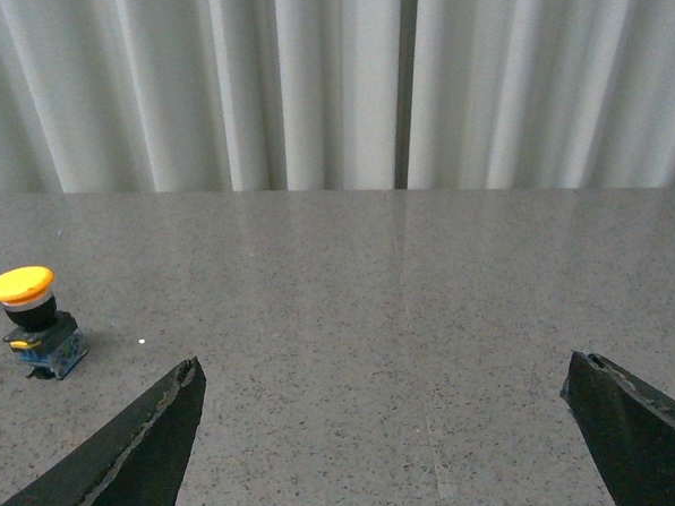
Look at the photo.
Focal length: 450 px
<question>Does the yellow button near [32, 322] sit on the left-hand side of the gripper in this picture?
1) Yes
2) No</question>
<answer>1</answer>
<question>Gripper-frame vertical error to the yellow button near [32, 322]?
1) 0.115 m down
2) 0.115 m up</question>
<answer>1</answer>
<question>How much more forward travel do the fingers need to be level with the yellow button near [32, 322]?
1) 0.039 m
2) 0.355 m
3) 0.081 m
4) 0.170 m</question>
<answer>4</answer>
